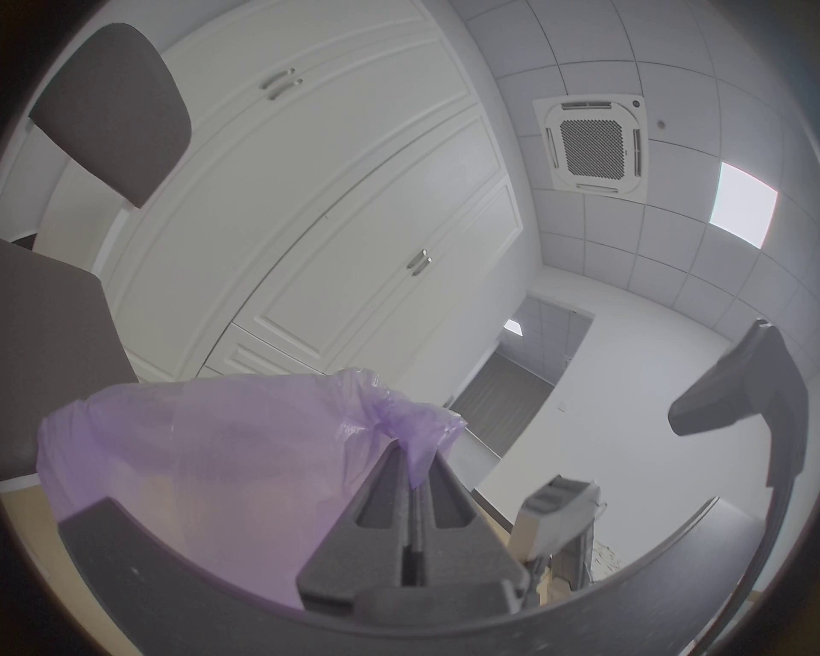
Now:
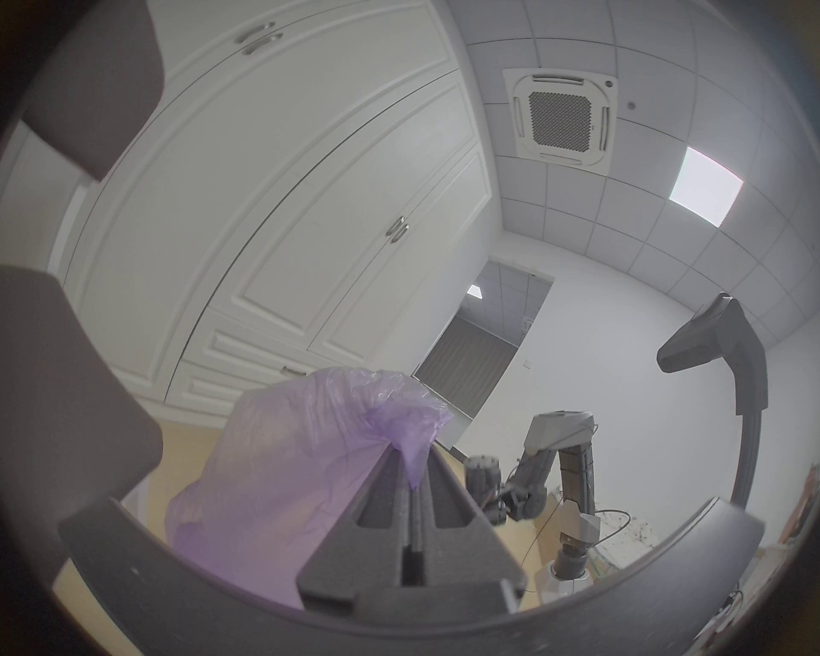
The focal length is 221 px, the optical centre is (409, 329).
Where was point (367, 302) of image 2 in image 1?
[386, 332]
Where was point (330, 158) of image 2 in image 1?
[350, 194]
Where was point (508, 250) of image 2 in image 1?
[547, 286]
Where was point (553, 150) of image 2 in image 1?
[588, 179]
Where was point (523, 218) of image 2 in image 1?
[562, 252]
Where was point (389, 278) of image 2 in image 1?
[410, 310]
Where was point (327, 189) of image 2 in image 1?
[348, 223]
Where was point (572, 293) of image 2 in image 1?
[614, 331]
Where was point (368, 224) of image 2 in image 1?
[389, 257]
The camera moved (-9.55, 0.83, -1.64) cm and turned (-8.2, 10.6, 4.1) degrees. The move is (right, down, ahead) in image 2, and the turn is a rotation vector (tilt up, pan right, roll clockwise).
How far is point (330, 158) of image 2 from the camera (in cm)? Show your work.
Match in image 1: (350, 194)
Lens distortion: too large to triangulate
Estimated depth ≈ 53.0 cm
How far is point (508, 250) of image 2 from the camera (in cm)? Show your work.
Match in image 1: (547, 286)
Lens distortion: too large to triangulate
Estimated depth ≈ 278.8 cm
